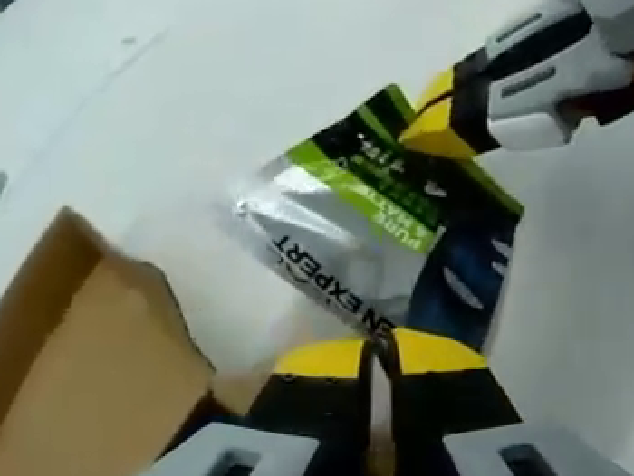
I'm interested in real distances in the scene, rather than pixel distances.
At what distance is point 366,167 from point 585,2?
0.127 metres

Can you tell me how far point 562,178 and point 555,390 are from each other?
0.449 feet

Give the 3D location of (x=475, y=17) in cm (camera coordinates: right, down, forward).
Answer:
(14.3, -20.1, 28.7)

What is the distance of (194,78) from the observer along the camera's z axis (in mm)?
293

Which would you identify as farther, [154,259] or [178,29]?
[178,29]

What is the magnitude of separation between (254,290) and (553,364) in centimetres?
16.8

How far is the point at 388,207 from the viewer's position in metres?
0.180

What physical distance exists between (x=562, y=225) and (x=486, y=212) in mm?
59

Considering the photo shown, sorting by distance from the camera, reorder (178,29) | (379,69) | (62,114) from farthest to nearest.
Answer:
1. (178,29)
2. (62,114)
3. (379,69)

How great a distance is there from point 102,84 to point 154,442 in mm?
313

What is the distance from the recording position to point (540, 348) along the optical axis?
17.5cm

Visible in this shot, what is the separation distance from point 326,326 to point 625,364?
173 mm

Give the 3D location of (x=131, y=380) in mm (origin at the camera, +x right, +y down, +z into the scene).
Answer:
(-101, 80, 180)

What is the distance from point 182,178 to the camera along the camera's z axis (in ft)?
0.824

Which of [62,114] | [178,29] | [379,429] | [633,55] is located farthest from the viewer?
[178,29]

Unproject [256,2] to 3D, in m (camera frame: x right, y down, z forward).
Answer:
(-0.071, -0.232, 0.332)

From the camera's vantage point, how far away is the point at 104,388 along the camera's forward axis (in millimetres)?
180

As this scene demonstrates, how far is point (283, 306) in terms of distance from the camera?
206mm

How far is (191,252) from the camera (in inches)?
8.95

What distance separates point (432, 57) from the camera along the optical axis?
0.884ft

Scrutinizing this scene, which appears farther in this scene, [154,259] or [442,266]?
[154,259]

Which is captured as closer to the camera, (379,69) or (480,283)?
(480,283)

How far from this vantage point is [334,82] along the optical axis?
0.883ft
